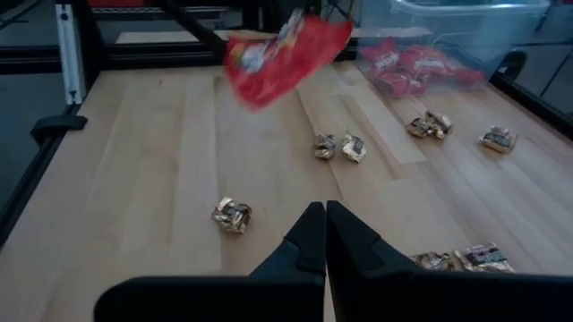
1. the gold-wrapped candy near column 231, row 213, width
(Unit: mm)
37
2. What's the spatial distance between the gold-wrapped candy near column 231, row 213 and the red packet near column 269, row 63, in mm?
177
